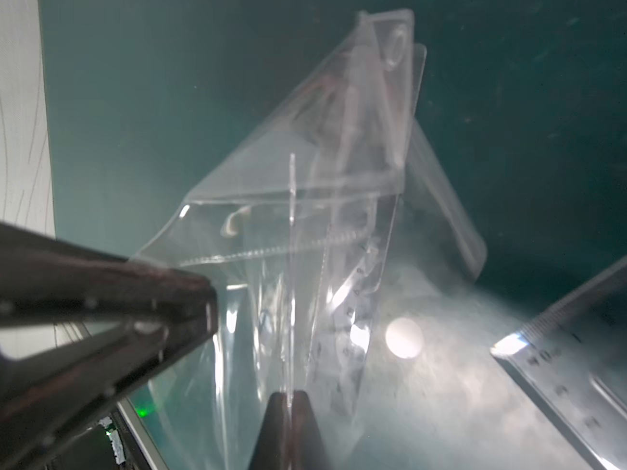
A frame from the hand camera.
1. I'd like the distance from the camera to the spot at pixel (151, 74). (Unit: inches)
Roughly 9.3 in from the viewpoint.
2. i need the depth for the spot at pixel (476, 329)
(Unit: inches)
Roughly 4.9 in from the viewpoint.
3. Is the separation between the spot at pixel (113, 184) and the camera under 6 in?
no
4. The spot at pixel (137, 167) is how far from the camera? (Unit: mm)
Its depth is about 269 mm.
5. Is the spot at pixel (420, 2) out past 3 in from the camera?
yes
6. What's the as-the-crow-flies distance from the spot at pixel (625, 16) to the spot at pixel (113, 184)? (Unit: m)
My estimate is 0.356 m.
